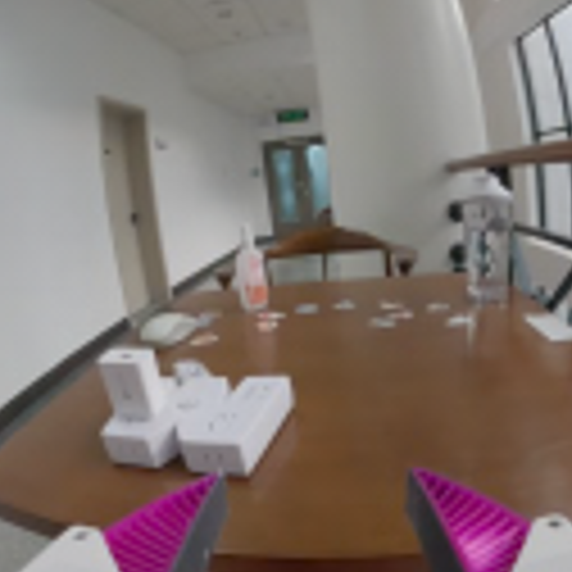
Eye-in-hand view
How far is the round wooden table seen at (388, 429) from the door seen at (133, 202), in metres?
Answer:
Around 3.933 metres
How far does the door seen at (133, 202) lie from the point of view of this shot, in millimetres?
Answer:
Around 3750 millimetres
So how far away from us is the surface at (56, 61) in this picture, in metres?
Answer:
Around 2.280 metres
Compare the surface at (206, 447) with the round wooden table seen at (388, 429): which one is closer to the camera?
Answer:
The surface at (206, 447)
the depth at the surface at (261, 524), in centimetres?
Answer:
Around 21.4 centimetres
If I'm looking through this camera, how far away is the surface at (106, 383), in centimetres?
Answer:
Around 29.6 centimetres
